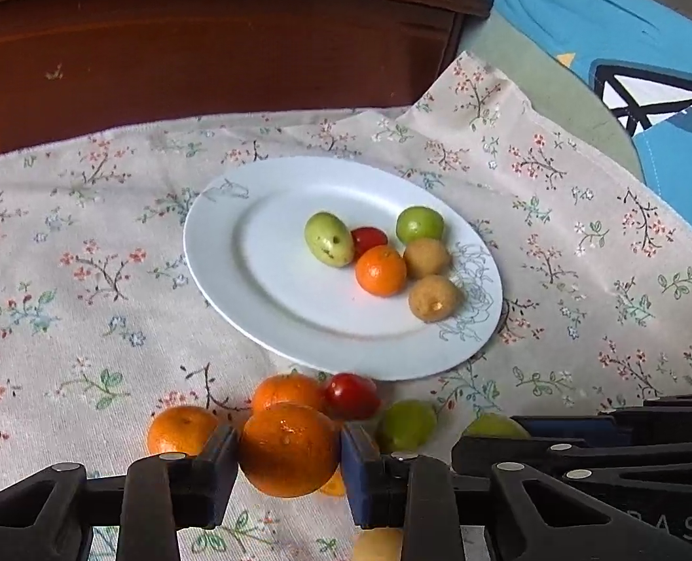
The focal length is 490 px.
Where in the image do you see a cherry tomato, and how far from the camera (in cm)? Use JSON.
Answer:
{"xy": [349, 393], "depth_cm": 21.6}

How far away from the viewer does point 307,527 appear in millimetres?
185

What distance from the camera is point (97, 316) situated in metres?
0.237

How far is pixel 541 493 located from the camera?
85 millimetres

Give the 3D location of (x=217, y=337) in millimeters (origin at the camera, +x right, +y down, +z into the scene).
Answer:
(-66, 29, 246)

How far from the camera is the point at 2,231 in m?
0.266

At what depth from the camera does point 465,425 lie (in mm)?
243

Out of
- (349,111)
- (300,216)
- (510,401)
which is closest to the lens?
(510,401)

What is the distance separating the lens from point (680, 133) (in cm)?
29.7

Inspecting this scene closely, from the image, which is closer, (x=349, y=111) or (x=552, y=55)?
(x=552, y=55)

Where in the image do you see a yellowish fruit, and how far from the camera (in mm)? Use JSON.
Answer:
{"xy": [377, 546], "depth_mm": 165}

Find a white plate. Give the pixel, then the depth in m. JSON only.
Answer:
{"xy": [279, 291], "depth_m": 0.277}

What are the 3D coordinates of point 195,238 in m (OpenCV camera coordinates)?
(-0.088, -0.026, 0.278)

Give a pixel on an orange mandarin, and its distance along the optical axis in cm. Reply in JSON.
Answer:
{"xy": [288, 444], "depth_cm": 13.7}

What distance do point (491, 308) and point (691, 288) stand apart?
0.184 m

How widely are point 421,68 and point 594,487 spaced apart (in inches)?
17.96

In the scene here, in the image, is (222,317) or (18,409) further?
(222,317)

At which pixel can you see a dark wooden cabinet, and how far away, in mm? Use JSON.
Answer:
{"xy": [213, 42], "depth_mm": 354}

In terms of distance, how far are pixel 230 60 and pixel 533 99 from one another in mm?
275

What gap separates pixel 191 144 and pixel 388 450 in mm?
281

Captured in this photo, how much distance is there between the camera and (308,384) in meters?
0.210

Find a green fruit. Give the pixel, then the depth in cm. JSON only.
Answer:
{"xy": [404, 425], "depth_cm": 21.5}

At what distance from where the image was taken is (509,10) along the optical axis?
412 mm
